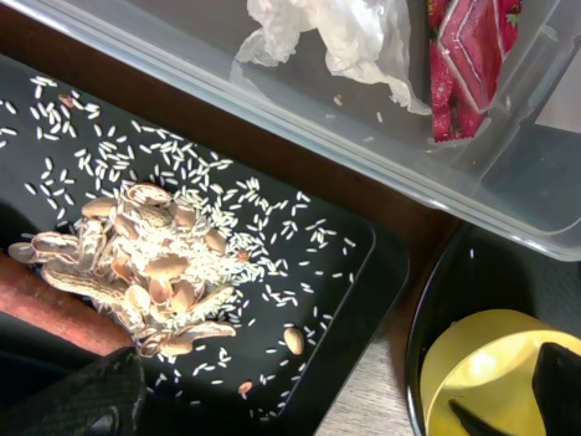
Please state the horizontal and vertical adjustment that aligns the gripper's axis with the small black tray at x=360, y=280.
Shift 1.3 cm right and 7.3 cm down.
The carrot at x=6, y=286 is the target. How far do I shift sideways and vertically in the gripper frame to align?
It's 17.5 cm left and 4.9 cm down.
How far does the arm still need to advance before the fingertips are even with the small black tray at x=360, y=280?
Still 14.5 cm.
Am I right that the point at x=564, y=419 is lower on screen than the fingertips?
Yes.
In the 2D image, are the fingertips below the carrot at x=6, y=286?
Yes.
